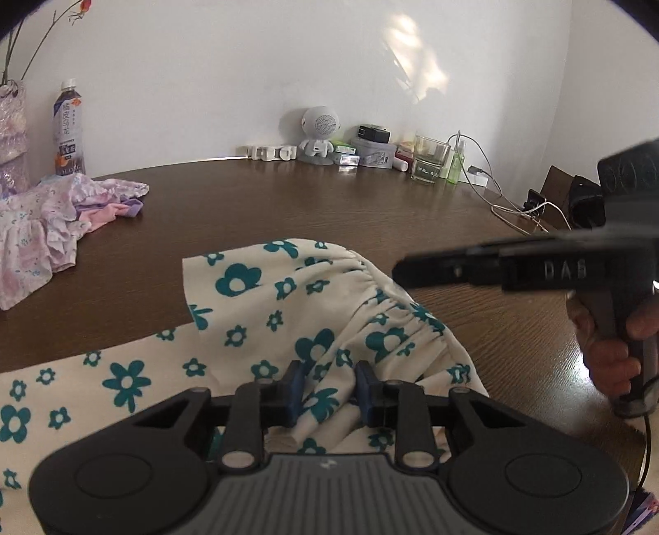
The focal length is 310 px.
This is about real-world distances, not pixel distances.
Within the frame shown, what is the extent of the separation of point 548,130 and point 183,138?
152.4cm

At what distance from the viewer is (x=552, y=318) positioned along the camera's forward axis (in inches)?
11.11

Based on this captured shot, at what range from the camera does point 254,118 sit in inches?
22.03

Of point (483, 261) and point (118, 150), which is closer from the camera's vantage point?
point (483, 261)

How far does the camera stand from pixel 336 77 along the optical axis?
575 millimetres

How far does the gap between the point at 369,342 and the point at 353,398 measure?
3.1cm

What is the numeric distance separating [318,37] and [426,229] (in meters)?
0.51

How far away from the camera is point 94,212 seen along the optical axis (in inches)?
10.94

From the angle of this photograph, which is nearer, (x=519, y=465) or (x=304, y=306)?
(x=519, y=465)

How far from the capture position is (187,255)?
0.862 feet

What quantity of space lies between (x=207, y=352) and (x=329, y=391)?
6.6 centimetres

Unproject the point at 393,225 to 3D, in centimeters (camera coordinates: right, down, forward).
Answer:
(8.7, -9.7, 39.7)

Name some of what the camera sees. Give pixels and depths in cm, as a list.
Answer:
- dark wooden bench (371, 214): 41.8 cm
- cream garment (288, 321): 16.6 cm

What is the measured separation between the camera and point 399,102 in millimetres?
685

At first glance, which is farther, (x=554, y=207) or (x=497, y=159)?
(x=497, y=159)

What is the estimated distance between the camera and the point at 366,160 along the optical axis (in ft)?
2.20

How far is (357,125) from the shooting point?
0.68 m

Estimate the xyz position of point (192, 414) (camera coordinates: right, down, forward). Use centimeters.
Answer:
(-3.8, 3.3, 7.6)
